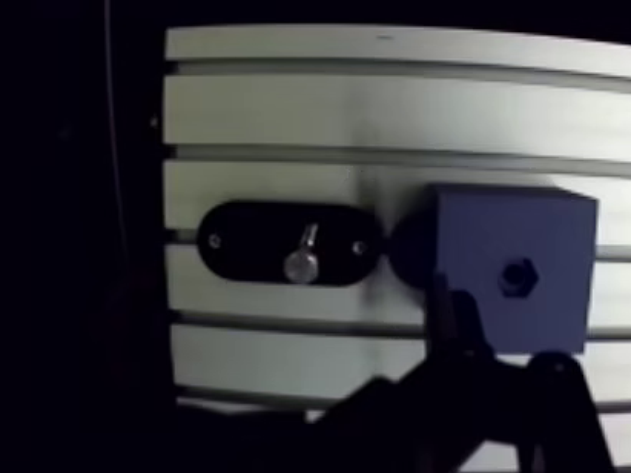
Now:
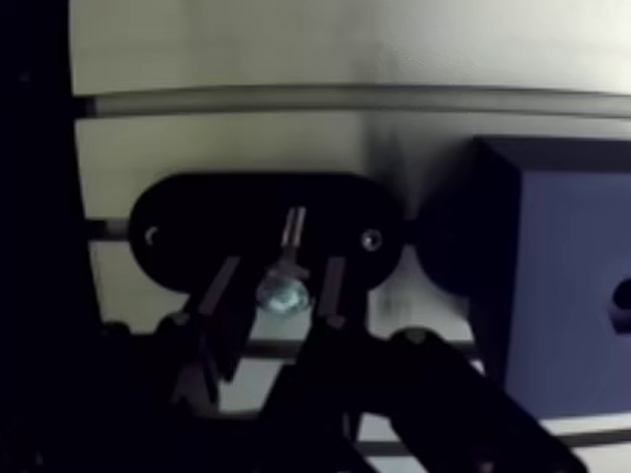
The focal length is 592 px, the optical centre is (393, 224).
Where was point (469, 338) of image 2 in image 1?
[423, 318]
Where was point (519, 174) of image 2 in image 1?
[438, 197]
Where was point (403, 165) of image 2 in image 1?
[381, 201]
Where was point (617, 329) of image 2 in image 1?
[505, 294]
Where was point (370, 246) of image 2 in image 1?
[358, 251]
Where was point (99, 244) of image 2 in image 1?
[172, 247]
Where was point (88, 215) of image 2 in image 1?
[167, 226]
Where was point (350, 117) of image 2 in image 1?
[348, 168]
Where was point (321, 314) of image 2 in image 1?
[323, 270]
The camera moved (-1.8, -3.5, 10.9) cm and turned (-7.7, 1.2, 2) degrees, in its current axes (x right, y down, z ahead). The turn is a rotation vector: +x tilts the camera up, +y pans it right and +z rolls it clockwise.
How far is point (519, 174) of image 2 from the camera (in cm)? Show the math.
Match in image 1: (438, 197)
Lens distortion: small
With the camera's turn undone = (438, 197) rotated by (7.7, -1.2, -2) degrees = (424, 115)
Shift in x = 424 - 519 = -95 px
Pixels from centre = 424 - 393 = 31 px
Depth = (focal length · move right - pixels from centre · move ahead) / shift = (592 · (-1.8) - 31 · 10.9) / (-95) = (-1065.6 - 337.9) / (-95) = -1403.5 / (-95) = 14.8 cm
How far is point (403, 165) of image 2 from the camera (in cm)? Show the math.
Match in image 1: (381, 201)
Lens distortion: small
With the camera's turn undone = (381, 201) rotated by (7.7, -1.2, -2) degrees = (366, 121)
Shift in y = 121 - 165 = -44 px
Pixels from centre = 121 - 224 = -103 px
Depth = (focal length · move down - pixels from centre · move ahead) / shift = (592 · (-3.5) - (-103) · 10.9) / (-44) = (-2072 - (-1122.7)) / (-44) = -949.3 / (-44) = 21.6 cm
